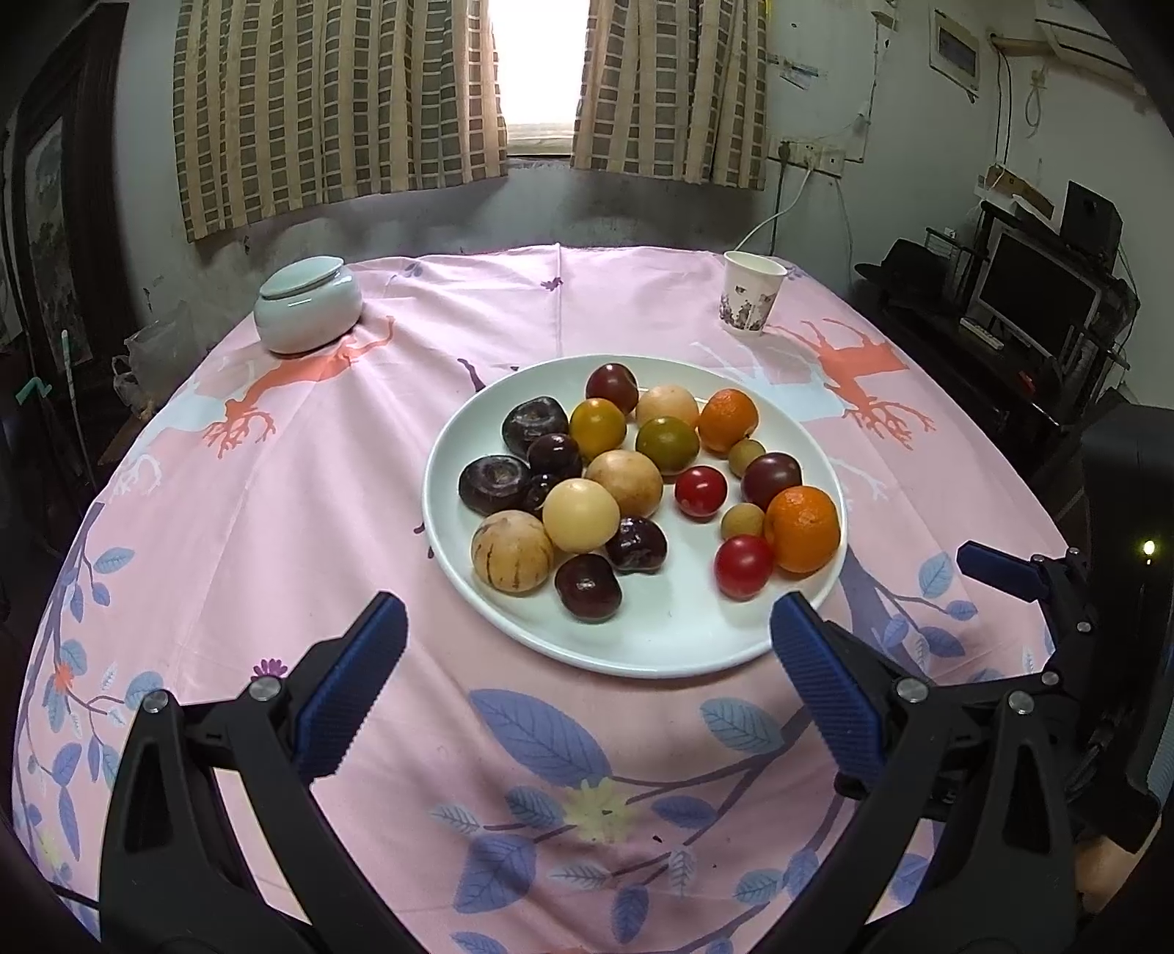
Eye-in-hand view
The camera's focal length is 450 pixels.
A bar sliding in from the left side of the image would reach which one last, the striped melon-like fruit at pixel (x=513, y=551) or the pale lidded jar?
the striped melon-like fruit

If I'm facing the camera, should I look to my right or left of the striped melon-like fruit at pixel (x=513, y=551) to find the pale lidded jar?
right

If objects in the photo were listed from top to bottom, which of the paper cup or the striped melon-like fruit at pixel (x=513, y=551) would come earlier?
the paper cup

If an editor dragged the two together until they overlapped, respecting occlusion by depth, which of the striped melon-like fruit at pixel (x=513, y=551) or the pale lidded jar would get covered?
the pale lidded jar

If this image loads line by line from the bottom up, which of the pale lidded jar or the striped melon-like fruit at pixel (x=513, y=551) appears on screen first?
the striped melon-like fruit

